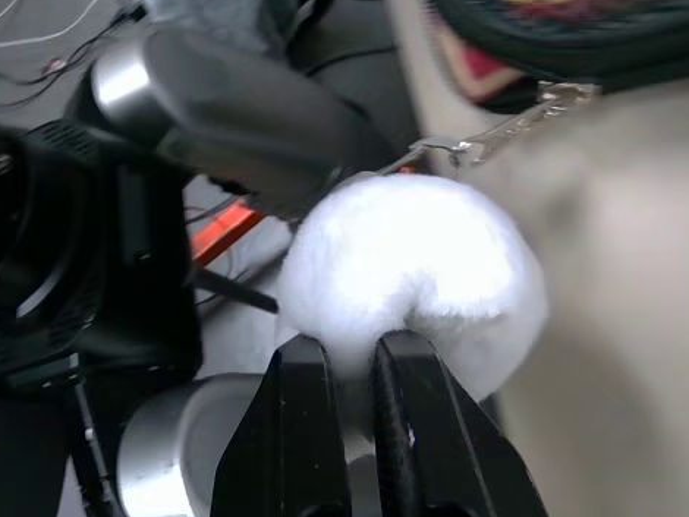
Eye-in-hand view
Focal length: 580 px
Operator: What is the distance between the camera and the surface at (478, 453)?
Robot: About 6.7 centimetres from the camera.
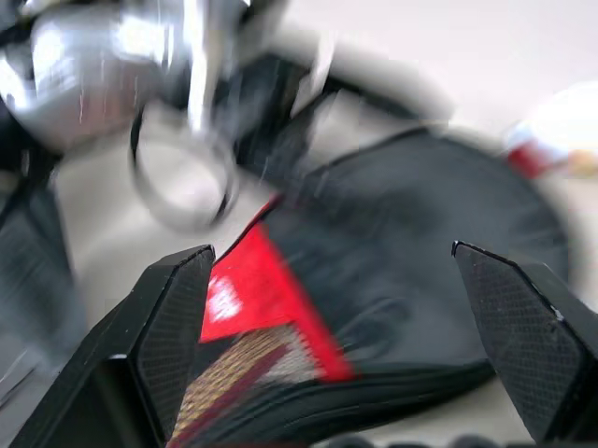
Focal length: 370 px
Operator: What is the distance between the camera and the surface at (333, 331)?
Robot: About 20.9 centimetres from the camera.
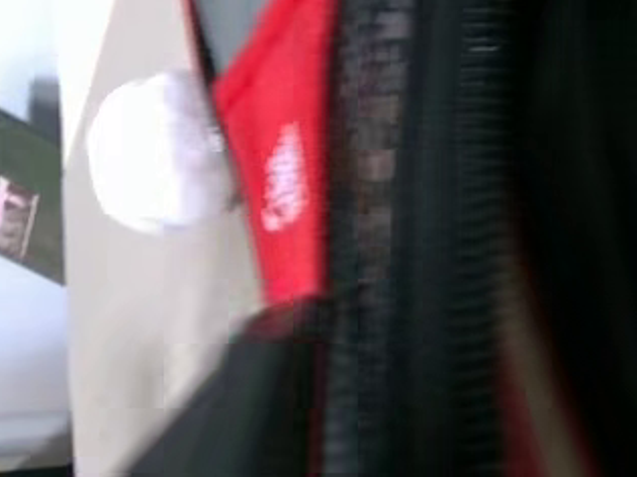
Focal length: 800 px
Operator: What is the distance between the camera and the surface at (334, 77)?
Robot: About 11.5 centimetres from the camera.
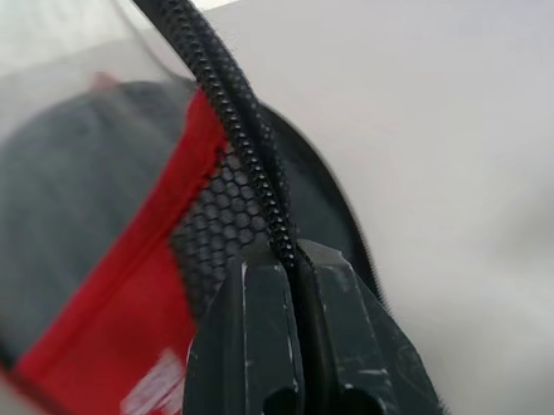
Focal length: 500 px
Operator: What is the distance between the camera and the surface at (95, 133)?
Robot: About 25.2 centimetres from the camera.
